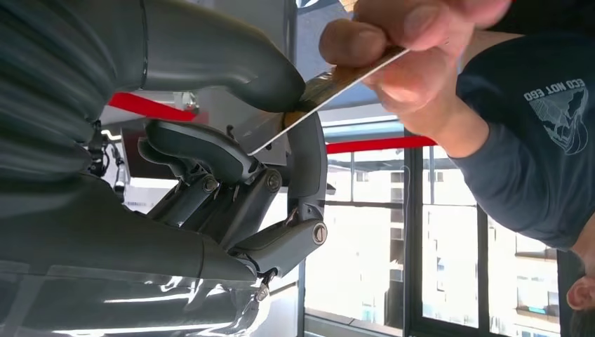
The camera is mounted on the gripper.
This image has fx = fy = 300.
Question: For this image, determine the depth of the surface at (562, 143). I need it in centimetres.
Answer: 39cm

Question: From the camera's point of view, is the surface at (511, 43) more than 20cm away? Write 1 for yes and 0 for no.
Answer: 1

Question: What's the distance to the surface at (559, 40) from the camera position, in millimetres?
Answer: 426mm

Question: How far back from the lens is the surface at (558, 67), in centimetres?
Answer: 41cm

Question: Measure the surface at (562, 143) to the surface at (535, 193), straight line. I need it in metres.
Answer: 0.07m

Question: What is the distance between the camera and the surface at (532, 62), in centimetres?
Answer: 43cm

